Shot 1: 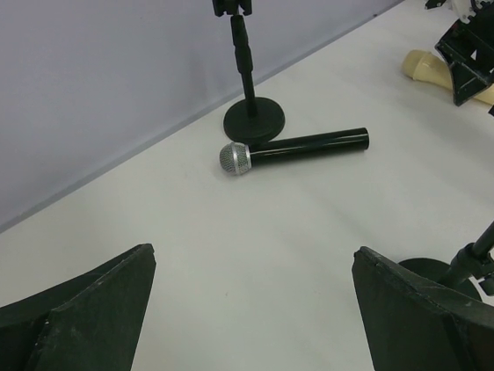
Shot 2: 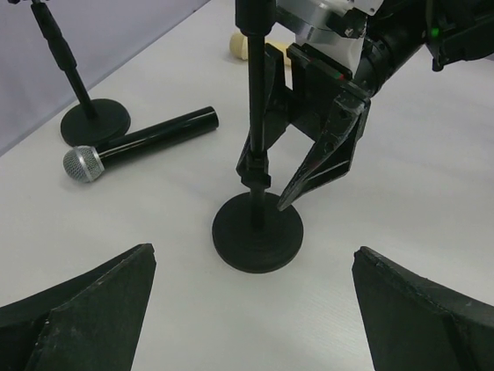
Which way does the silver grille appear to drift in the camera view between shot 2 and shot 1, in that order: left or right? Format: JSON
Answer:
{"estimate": "right"}
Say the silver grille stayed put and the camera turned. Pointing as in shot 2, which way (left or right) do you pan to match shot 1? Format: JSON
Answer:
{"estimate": "left"}
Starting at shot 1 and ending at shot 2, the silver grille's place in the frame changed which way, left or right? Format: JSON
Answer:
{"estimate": "left"}
